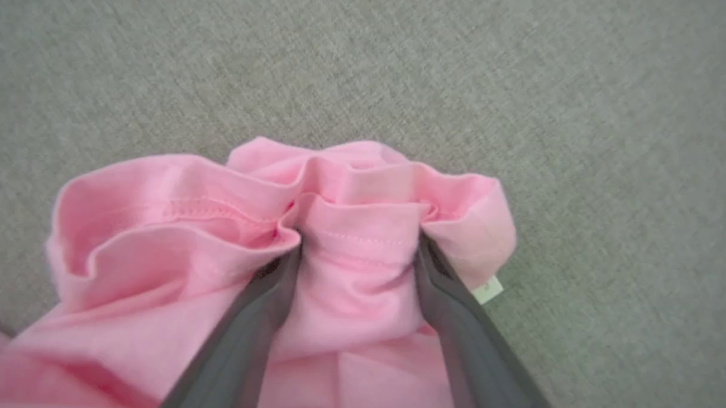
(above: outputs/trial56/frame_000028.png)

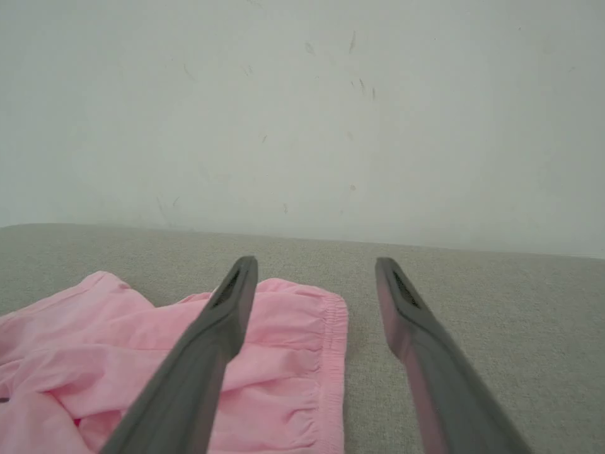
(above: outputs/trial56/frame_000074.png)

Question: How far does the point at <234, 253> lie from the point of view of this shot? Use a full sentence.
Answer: The distance between the lens and the point at <234, 253> is 41.0 centimeters.

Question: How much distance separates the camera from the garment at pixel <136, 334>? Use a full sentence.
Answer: The distance between the lens and the garment at pixel <136, 334> is 23.3 centimeters.

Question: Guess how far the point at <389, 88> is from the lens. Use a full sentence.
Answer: The depth of the point at <389, 88> is 44.0 centimeters.

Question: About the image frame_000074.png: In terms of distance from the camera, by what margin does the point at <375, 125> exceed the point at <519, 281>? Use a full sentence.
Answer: The front-to-back separation from the point at <519, 281> back to the point at <375, 125> is 13.2 centimeters.

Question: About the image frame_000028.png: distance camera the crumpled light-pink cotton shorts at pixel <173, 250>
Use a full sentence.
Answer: Relative to the camera, the crumpled light-pink cotton shorts at pixel <173, 250> sits at a depth of 7.9 centimeters.

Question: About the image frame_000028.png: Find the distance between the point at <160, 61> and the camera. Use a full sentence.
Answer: The distance from the camera to the point at <160, 61> is 9.3 centimeters.

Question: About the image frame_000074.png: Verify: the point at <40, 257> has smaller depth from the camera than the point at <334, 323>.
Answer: no

